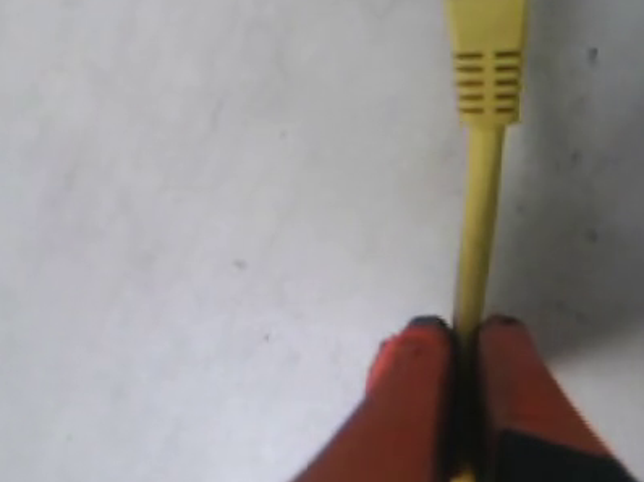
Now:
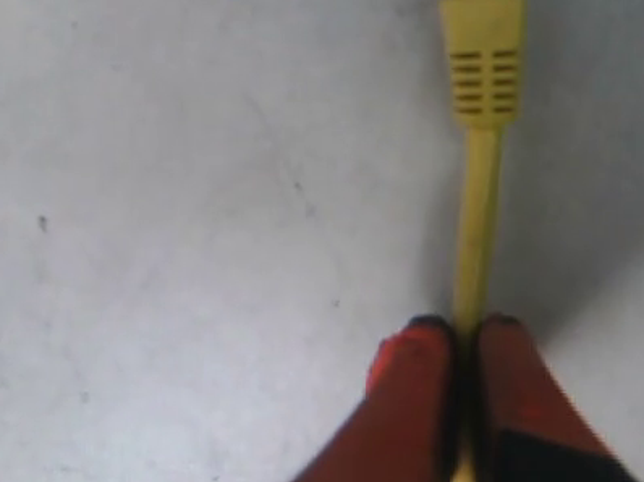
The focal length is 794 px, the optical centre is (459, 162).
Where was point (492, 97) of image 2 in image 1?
moved
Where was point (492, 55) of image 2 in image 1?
moved
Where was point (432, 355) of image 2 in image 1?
on the gripper
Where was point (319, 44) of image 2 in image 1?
out of view
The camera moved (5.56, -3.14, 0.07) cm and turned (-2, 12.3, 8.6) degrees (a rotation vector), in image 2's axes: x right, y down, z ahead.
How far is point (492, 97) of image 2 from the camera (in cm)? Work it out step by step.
In image 1: it moved, so can't triangulate
Depth by eye: about 10.7 cm
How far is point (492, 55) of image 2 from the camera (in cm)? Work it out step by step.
In image 1: it moved, so can't triangulate
Depth by eye: about 10.4 cm
